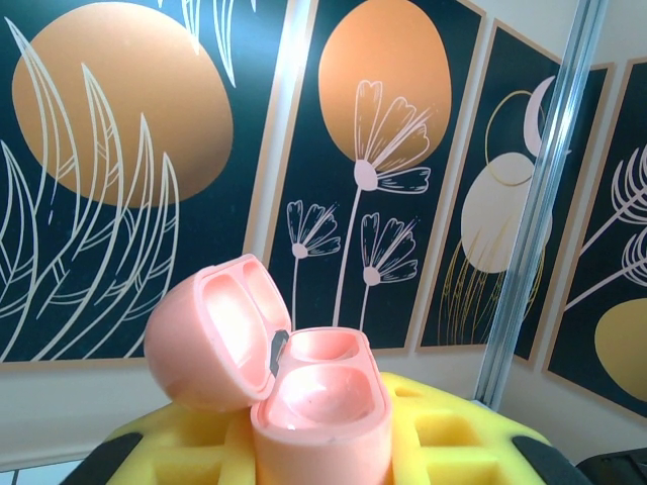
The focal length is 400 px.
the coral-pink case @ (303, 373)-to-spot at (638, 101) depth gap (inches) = 25.6
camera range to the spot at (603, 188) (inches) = 29.8
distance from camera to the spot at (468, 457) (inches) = 2.3
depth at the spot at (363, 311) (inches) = 27.3
